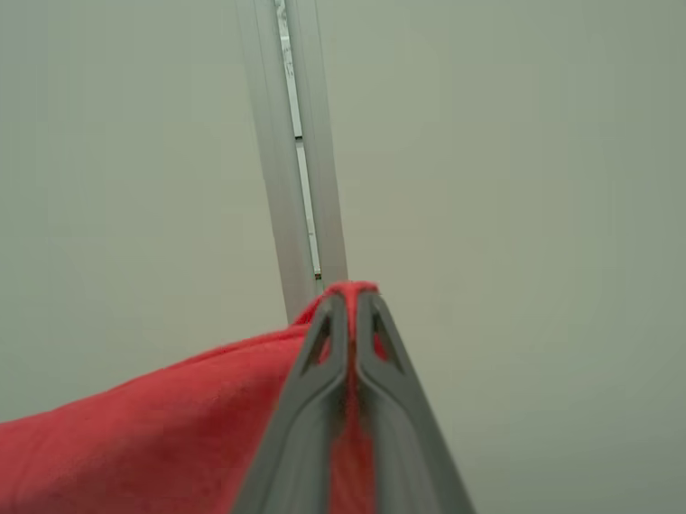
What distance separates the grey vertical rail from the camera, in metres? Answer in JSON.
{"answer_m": 0.478}
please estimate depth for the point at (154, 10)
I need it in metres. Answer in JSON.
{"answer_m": 0.463}
